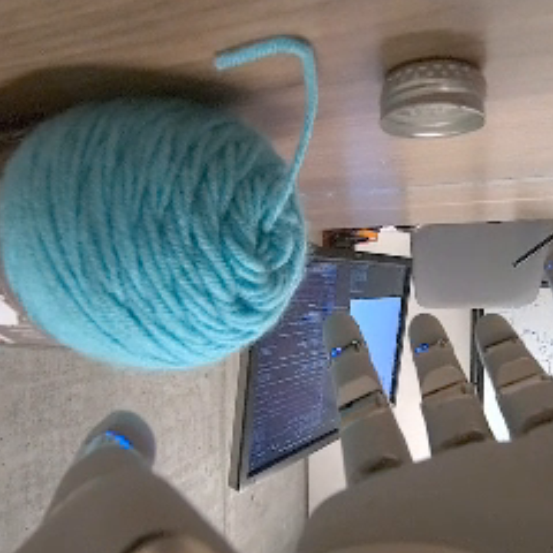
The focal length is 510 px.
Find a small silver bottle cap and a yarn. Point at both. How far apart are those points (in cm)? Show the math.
Small silver bottle cap: at (436, 97), depth ≈ 16.7 cm
Yarn: at (148, 233), depth ≈ 16.7 cm
Gap in the image plane ≈ 10.3 cm
Depth gap = 16.7 - 16.7 = 0.0 cm
Straight-line distance = √(gap in the image plane² + depth gap²) = √(10.3² + 0.0²) = 10.3 cm
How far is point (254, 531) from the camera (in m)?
2.22
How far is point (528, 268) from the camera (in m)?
1.73
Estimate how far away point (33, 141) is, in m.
0.18
